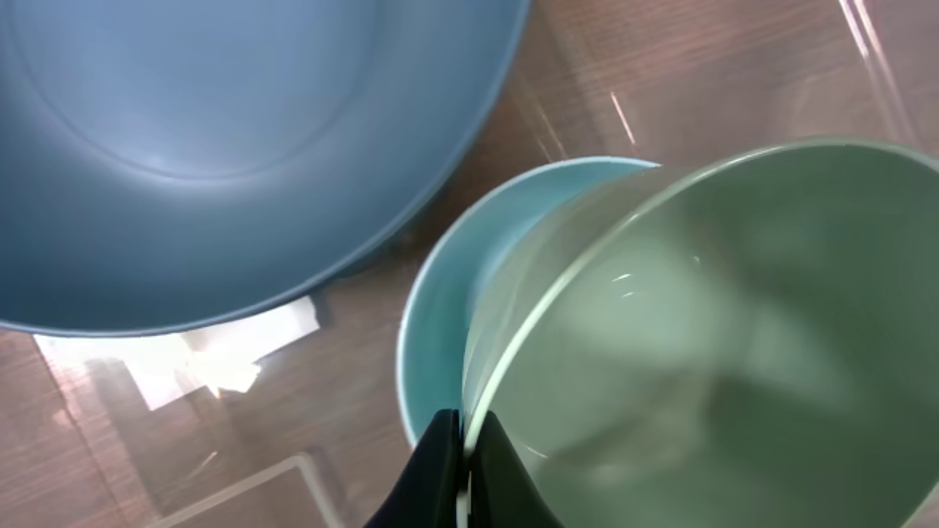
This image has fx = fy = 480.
<question>After spinning the image a full circle, would the green bowl near (x=704, y=339) lie left or right of centre?</question>
<answer>right</answer>
<question>Is the large blue bowl near (x=220, y=132) closer to the right or left edge of the photo?</question>
<answer>left</answer>
<question>If the gripper sweeps from the far left of the camera view to the far right, does it pass the white label near (x=214, y=351) after or before passing its current position?</question>
<answer>before</answer>
